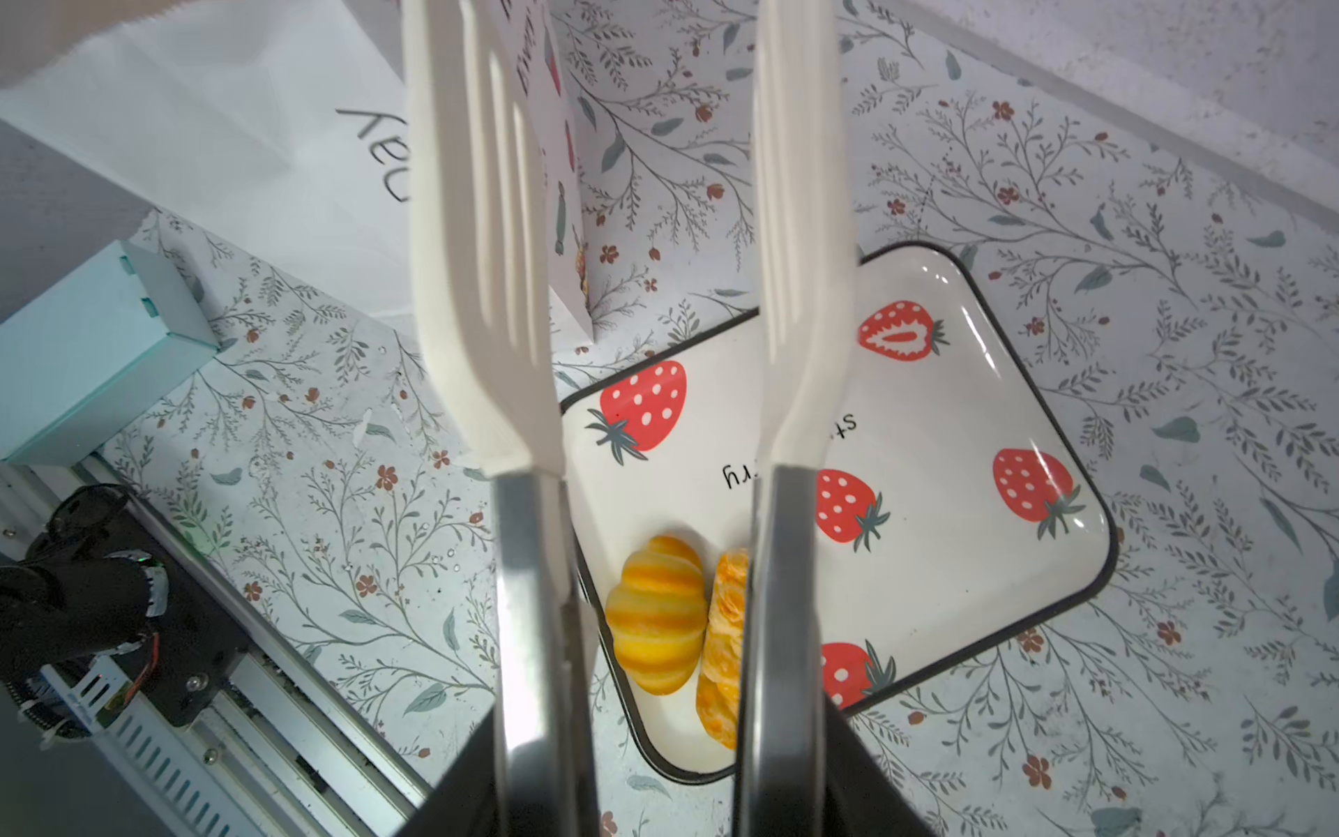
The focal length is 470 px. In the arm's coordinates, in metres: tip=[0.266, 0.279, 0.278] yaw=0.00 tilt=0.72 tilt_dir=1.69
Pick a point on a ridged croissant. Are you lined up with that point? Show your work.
Ridged croissant: at (657, 600)
Spot straight below the gripper: (694, 576)
Gap right in the image ≈ -0.023 m
Gap up in the image ≈ -0.012 m
Image right, in the arm's axes = (cos(yaw), sin(yaw)) = (cos(0.00), sin(0.00)) = (1.000, 0.000)
Image up, in the arm's axes = (-sin(yaw), cos(yaw)) = (0.000, 1.000)
Move = gap right · image right + gap up · image up = -0.023 · (1.000, 0.000) + (-0.012) · (0.000, 1.000) = (-0.023, -0.012) m
Target = tip + move = (0.266, 0.279) + (-0.023, -0.012) = (0.243, 0.267) m
Length of the move = √((-0.023)² + (-0.012)²) = 0.026 m
Lined up (within 0.02 m)? 0.026 ≥ 0.02, so no
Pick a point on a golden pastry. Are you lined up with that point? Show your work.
Golden pastry: at (722, 652)
Spot straight below the gripper: (694, 576)
Gap right in the image ≈ 0.017 m
Gap up in the image ≈ -0.041 m
Image right, in the arm's axes = (cos(yaw), sin(yaw)) = (cos(0.00), sin(0.00)) = (1.000, 0.000)
Image up, in the arm's axes = (-sin(yaw), cos(yaw)) = (0.000, 1.000)
Move = gap right · image right + gap up · image up = 0.017 · (1.000, 0.000) + (-0.041) · (0.000, 1.000) = (0.017, -0.041) m
Target = tip + move = (0.266, 0.279) + (0.017, -0.041) = (0.283, 0.238) m
Length of the move = √(0.017² + (-0.041)²) = 0.044 m
Lined up (within 0.02 m)? 0.044 ≥ 0.02, so no
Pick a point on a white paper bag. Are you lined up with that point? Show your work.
White paper bag: at (234, 109)
Spot straight below the gripper: (694, 576)
Gap right in the image ≈ -0.135 m
Gap up in the image ≈ 0.148 m
Image right, in the arm's axes = (cos(yaw), sin(yaw)) = (cos(0.00), sin(0.00)) = (1.000, 0.000)
Image up, in the arm's axes = (-sin(yaw), cos(yaw)) = (0.000, 1.000)
Move = gap right · image right + gap up · image up = -0.135 · (1.000, 0.000) + 0.148 · (0.000, 1.000) = (-0.135, 0.148) m
Target = tip + move = (0.266, 0.279) + (-0.135, 0.148) = (0.131, 0.427) m
Length of the move = √((-0.135)² + 0.148²) = 0.200 m
Lined up (within 0.02 m)? 0.200 ≥ 0.02, so no
